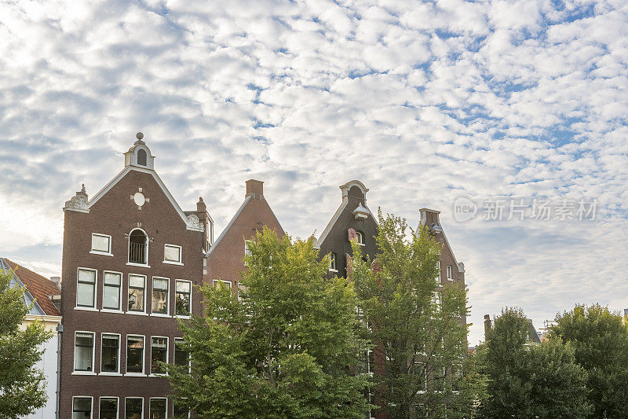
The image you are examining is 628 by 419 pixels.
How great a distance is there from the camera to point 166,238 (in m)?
40.8

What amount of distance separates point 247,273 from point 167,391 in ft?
31.2

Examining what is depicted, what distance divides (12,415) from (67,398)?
862 centimetres

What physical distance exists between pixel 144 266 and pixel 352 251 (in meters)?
14.7

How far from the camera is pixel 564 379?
44.8m

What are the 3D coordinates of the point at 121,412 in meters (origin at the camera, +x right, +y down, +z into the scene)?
(-10.55, 11.09, 37.06)

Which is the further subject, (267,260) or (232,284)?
(232,284)

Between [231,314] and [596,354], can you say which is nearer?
[231,314]

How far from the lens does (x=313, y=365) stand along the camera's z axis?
31.3 metres

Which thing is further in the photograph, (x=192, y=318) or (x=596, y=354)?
(x=596, y=354)

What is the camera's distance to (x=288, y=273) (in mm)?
34000

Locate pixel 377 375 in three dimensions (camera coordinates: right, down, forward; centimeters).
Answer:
(370, 969, 3959)

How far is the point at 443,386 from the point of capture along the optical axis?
38281 millimetres

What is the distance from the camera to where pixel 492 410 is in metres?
45.4

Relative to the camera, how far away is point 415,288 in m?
40.6

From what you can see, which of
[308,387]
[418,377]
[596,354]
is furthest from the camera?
[596,354]

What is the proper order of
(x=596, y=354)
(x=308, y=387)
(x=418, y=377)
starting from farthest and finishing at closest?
(x=596, y=354)
(x=418, y=377)
(x=308, y=387)

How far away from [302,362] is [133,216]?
48.5 ft

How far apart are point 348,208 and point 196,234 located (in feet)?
39.4

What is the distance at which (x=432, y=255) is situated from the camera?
4044cm

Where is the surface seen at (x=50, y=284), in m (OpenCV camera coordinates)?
(-16.36, 4.63, 42.06)

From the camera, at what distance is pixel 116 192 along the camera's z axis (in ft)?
129

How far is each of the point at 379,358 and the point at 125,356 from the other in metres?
15.6
